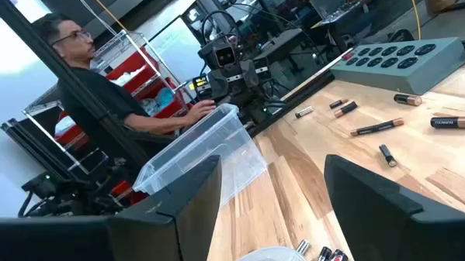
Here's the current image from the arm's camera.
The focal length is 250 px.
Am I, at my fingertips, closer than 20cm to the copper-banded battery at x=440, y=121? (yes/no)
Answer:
No.
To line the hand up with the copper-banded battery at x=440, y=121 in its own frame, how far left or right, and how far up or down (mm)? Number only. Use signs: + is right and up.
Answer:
[238, -61]
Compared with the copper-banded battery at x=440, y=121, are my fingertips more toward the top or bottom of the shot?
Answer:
Bottom.
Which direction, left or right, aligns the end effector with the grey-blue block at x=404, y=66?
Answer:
right
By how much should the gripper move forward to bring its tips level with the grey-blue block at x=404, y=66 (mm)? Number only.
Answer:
362
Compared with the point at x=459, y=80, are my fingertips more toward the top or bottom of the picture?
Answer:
Bottom.
